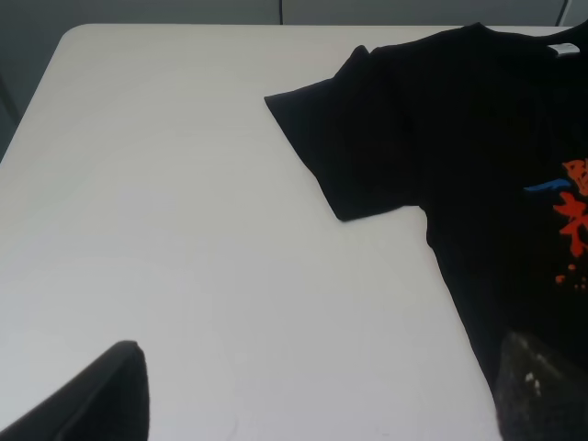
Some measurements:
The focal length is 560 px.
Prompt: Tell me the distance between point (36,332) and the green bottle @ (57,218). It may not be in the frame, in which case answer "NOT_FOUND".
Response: NOT_FOUND

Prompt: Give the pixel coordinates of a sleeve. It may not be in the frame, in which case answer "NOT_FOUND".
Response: (344,138)

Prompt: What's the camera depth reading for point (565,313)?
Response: 43.8 cm.

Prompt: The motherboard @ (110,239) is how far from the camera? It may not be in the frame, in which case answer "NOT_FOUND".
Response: NOT_FOUND

